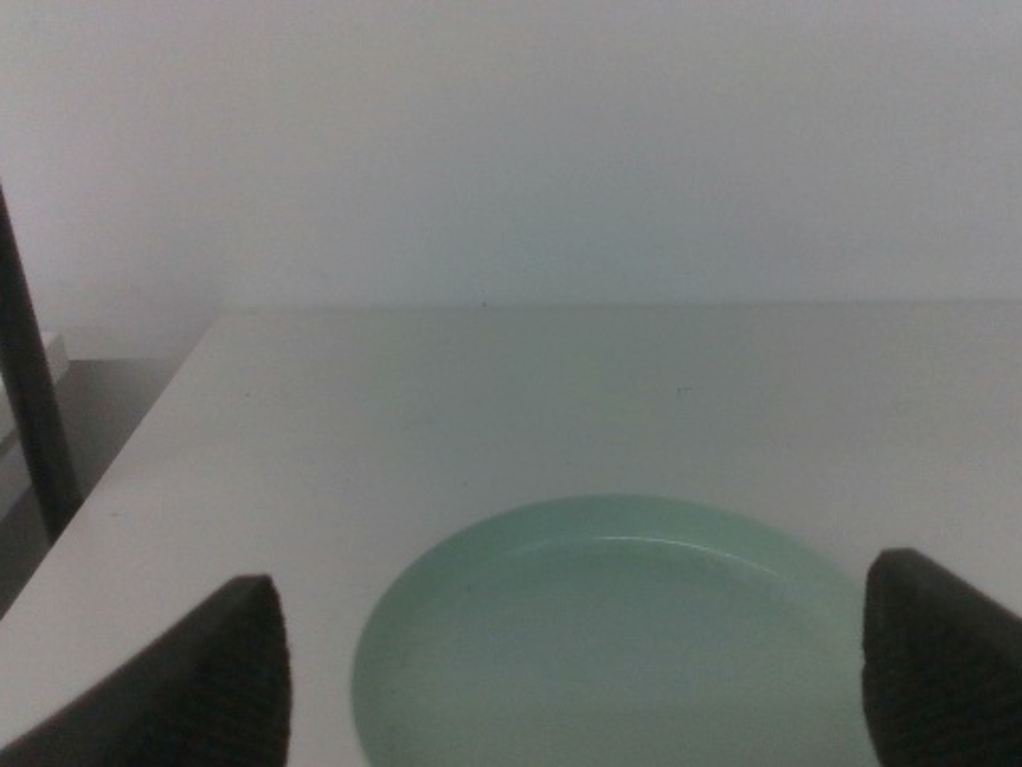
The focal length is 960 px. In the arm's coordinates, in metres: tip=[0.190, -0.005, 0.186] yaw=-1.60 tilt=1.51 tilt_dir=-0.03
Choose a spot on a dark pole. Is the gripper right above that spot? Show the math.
Dark pole: at (37, 395)
Where the gripper would land: below the picture
Gap right in the picture ≈ -0.232 m
Gap up in the picture ≈ 0.299 m
Picture right, in the arm's axes = (cos(yaw), sin(yaw)) = (cos(-1.60), sin(-1.60)) = (-0.029, -1.000)
Picture up, in the arm's axes = (-sin(yaw), cos(yaw)) = (1.000, -0.029)
Move = gap right × picture right + gap up × picture up = -0.232 × (-0.029, -1.000) + 0.299 × (1.000, -0.029) = (0.306, 0.223) m
Goal = tip + move = (0.190, -0.005) + (0.306, 0.223) = (0.496, 0.218) m
Length of the move = √(0.306² + 0.223²) = 0.379 m
Lined up (within 0.02 m)? 0.379 ≥ 0.02, so no
